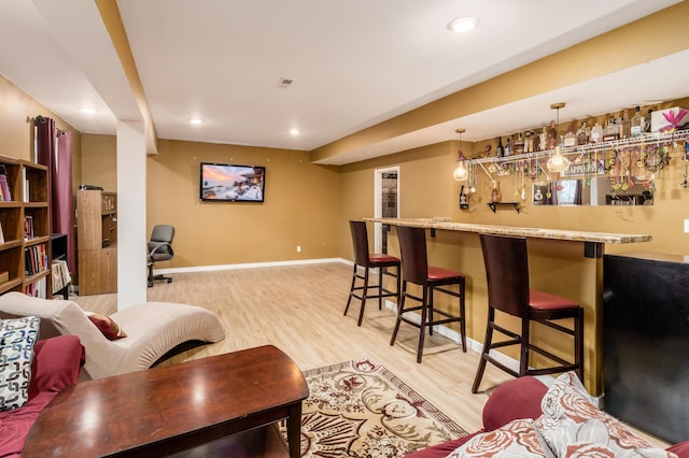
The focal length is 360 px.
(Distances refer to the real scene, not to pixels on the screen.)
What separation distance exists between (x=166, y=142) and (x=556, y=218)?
649 cm

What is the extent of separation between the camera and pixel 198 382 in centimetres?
169

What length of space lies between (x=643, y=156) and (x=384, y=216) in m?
4.44

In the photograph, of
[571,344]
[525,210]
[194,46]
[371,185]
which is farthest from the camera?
[371,185]

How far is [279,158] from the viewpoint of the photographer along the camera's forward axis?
7.62 metres

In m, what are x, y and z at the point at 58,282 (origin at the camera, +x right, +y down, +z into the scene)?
(-3.30, 0.61, 4.16)

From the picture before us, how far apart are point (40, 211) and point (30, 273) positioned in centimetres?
64

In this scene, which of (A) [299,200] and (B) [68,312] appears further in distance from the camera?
(A) [299,200]

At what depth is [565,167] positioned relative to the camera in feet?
10.6

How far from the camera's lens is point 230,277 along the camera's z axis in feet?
21.1

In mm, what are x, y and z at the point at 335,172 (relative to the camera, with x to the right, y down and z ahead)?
(-211, -1300, 8297)

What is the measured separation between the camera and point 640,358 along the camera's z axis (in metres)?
2.09

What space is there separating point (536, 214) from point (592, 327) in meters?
2.31

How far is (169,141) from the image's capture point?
6.76m

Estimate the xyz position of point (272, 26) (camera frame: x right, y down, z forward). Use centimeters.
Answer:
(-50, -143, 254)

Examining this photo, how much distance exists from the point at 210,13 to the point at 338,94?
181 cm

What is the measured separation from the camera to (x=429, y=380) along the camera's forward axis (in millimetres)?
2711

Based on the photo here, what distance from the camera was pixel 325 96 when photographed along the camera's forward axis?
4.08 meters

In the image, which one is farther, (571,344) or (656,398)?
(571,344)

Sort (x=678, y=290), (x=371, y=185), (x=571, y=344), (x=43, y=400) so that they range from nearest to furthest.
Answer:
(x=43, y=400) → (x=678, y=290) → (x=571, y=344) → (x=371, y=185)

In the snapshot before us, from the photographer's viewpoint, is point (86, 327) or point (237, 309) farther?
point (237, 309)

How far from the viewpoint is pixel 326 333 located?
3682 millimetres

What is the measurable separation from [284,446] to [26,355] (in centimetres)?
125
